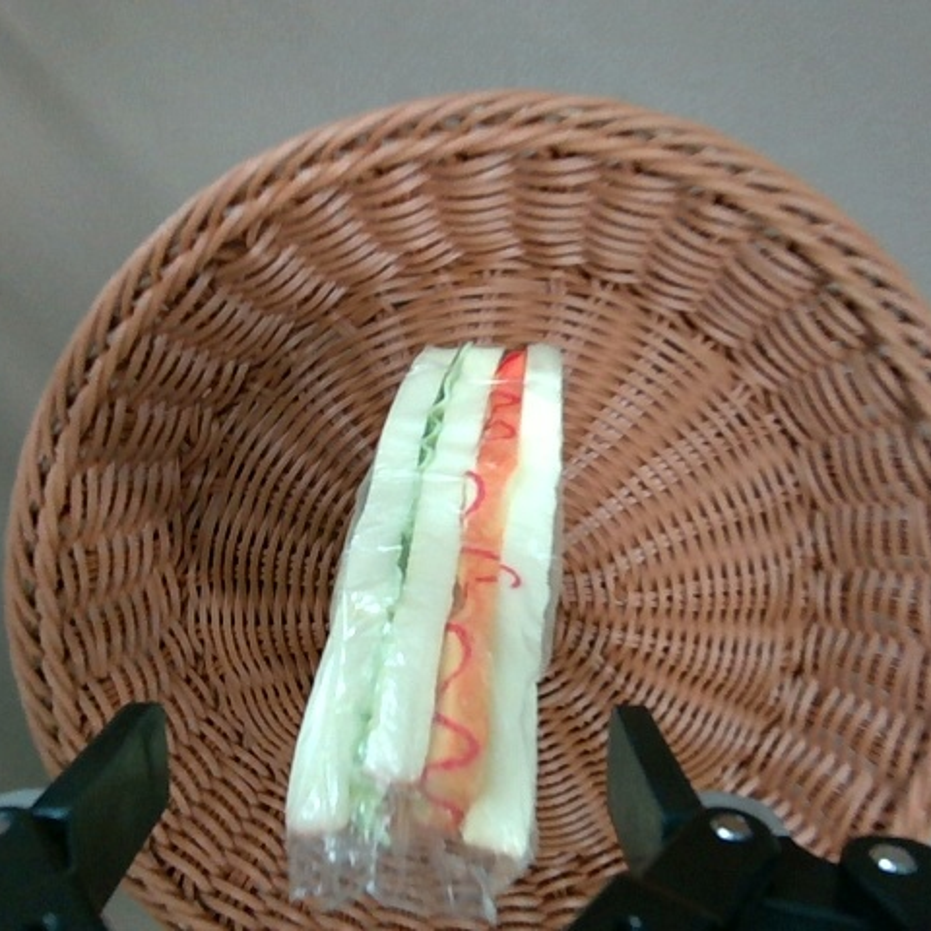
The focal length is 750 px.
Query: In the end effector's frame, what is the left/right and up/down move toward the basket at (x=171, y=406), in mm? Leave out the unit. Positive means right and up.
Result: [-76, 61]
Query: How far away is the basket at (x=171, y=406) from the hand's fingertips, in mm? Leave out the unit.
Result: 131
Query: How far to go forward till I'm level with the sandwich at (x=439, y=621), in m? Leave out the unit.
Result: 0.009
